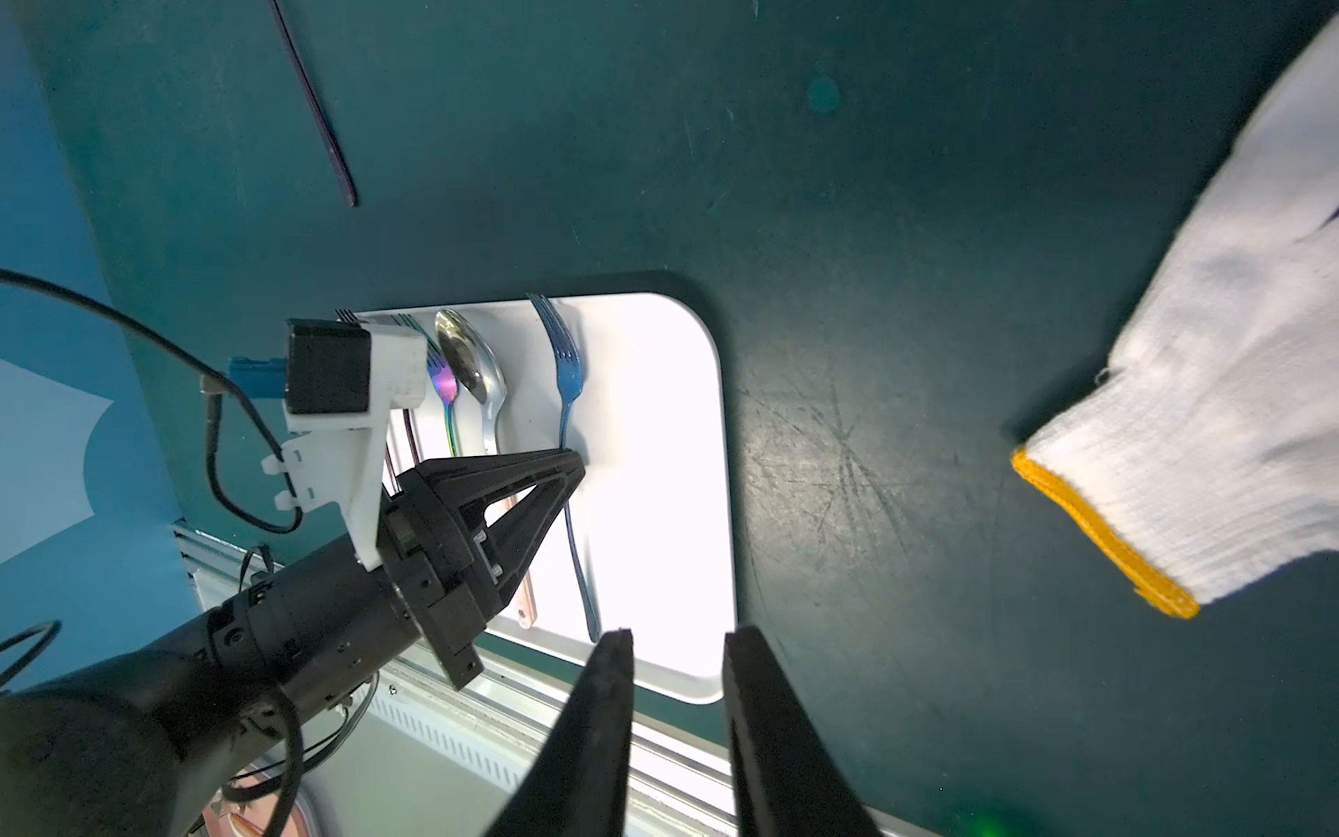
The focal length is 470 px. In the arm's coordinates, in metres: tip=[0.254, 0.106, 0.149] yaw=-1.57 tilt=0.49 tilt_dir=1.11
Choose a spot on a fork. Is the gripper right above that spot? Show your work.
Fork: pixel (560, 338)
Going straight down, the gripper lands at: (810, 450)
Gap right in the image ~ -0.135 m
Gap up in the image ~ 0.042 m
Image right, in the arm's axes = (cos(yaw), sin(yaw)) = (cos(-1.57), sin(-1.57)) = (0.001, -1.000)
Image up, in the arm's axes = (-sin(yaw), cos(yaw)) = (1.000, 0.001)
Move = gap right * image right + gap up * image up = -0.135 * (0.001, -1.000) + 0.042 * (1.000, 0.001) = (0.042, 0.135) m
Goal = tip + move = (0.254, 0.106) + (0.042, 0.135) = (0.296, 0.241) m
Length of the move = sqrt(0.042**2 + 0.135**2) = 0.141 m
Lined up (within 0.02 m)? 0.141 >= 0.02, so no
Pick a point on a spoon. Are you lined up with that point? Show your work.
Spoon: pixel (467, 353)
Going straight down, the gripper lands at: (810, 450)
Gap right in the image ~ -0.195 m
Gap up in the image ~ 0.031 m
Image right, in the arm's axes = (cos(yaw), sin(yaw)) = (cos(-1.57), sin(-1.57)) = (0.001, -1.000)
Image up, in the arm's axes = (-sin(yaw), cos(yaw)) = (1.000, 0.001)
Move = gap right * image right + gap up * image up = -0.195 * (0.001, -1.000) + 0.031 * (1.000, 0.001) = (0.031, 0.195) m
Goal = tip + move = (0.254, 0.106) + (0.031, 0.195) = (0.285, 0.301) m
Length of the move = sqrt(0.031**2 + 0.195**2) = 0.197 m
Lined up (within 0.02 m)? 0.197 >= 0.02, so no
